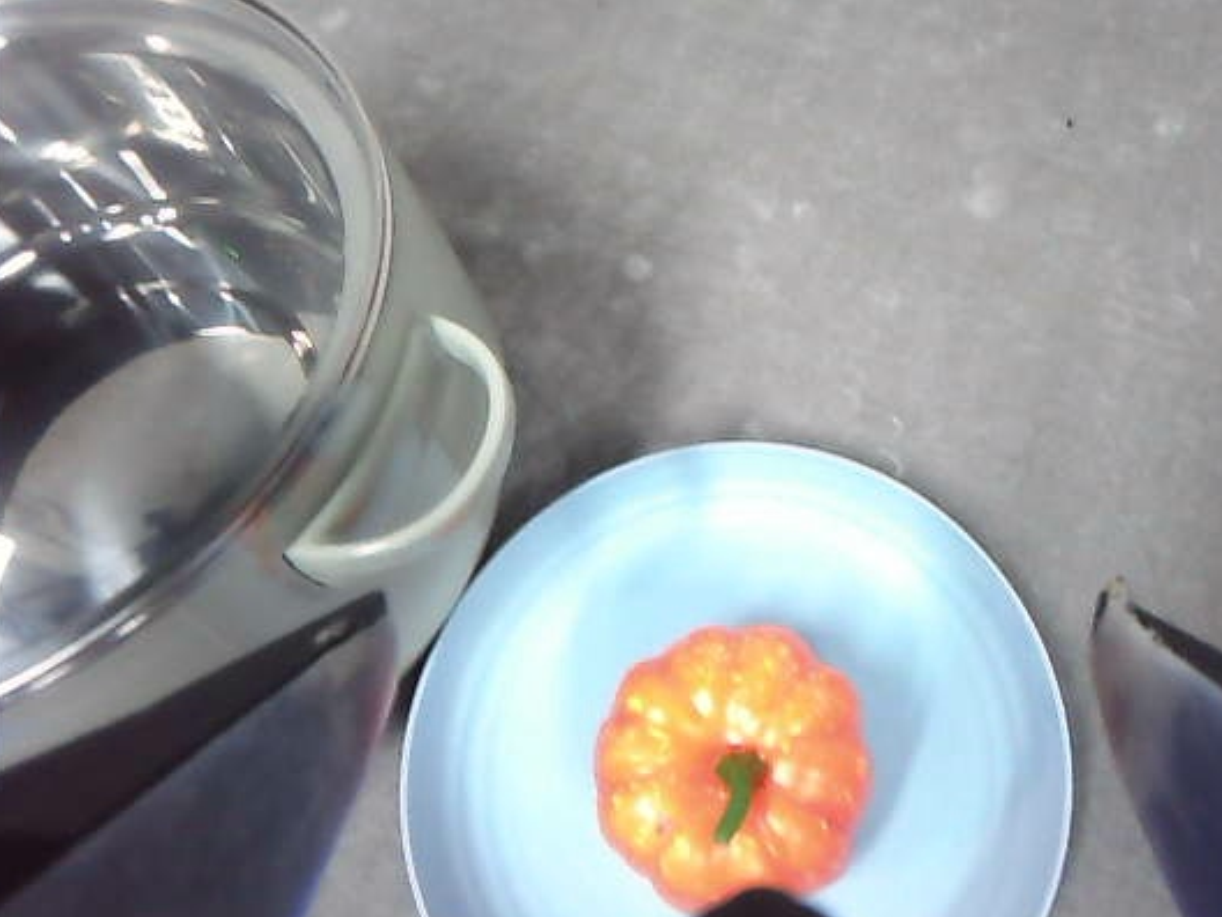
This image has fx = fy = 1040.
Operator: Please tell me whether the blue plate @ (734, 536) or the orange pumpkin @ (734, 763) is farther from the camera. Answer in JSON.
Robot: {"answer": "blue plate"}
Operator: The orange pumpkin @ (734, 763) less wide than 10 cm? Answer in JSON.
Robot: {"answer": true}
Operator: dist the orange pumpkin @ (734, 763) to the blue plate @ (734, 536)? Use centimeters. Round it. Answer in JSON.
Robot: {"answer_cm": 10}
